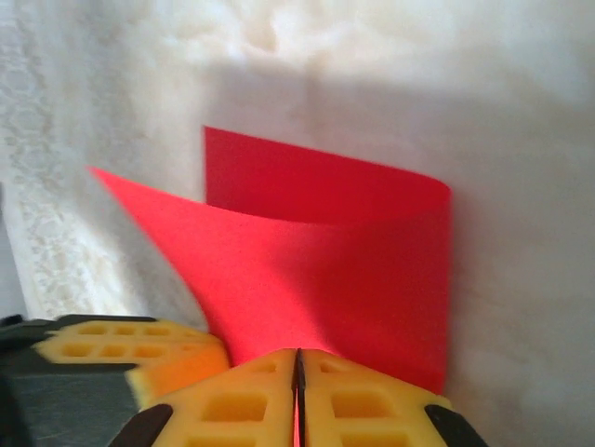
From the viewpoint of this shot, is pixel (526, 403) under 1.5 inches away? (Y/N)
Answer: N.
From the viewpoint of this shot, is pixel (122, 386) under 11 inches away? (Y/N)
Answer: Y.
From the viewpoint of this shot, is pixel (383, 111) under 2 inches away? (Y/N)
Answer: N.
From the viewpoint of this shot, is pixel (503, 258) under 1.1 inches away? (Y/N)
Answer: N.
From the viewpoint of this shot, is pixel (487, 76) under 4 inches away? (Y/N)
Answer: Y.
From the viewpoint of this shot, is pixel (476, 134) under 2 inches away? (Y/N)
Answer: N.
